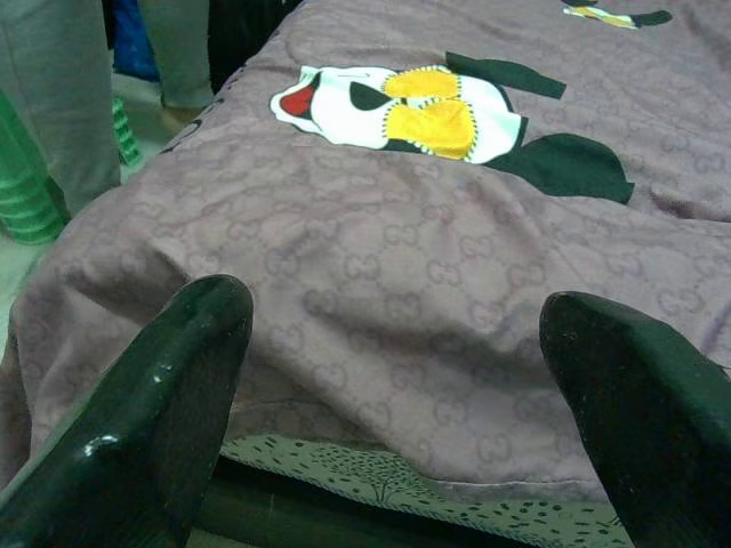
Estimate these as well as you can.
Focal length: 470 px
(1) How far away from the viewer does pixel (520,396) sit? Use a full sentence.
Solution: Pixel (520,396) is at a depth of 0.199m.
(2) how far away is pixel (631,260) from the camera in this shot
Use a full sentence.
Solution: The distance between the lens and pixel (631,260) is 0.215m.
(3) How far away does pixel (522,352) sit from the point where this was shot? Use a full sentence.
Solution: Pixel (522,352) has a depth from the camera of 0.187m.
